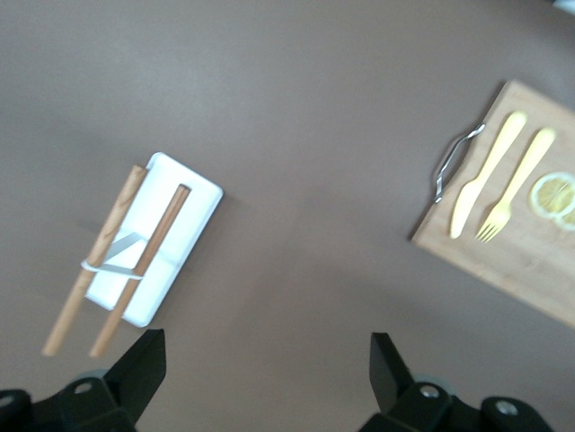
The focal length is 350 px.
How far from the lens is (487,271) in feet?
1.577

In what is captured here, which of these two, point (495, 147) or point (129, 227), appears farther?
point (129, 227)

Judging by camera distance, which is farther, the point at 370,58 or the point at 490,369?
the point at 490,369

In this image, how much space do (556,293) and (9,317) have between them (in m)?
0.799

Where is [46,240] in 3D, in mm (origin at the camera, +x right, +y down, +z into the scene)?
(-350, 30, 495)

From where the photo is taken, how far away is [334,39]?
437 mm

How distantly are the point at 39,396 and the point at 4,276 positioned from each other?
7.85 inches

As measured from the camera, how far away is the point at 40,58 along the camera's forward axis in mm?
448

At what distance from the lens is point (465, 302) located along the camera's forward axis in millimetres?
501

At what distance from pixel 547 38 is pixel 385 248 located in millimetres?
331

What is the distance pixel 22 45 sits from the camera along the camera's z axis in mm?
445

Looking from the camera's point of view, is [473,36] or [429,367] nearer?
[473,36]

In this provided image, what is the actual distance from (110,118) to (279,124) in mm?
227

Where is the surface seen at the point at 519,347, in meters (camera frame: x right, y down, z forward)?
(0.341, 0.190, 0.513)

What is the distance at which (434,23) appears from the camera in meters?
0.432

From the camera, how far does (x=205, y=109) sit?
0.456m

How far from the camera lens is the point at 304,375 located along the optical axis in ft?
1.730

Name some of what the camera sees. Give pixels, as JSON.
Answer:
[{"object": "white tray", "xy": [185, 216]}]
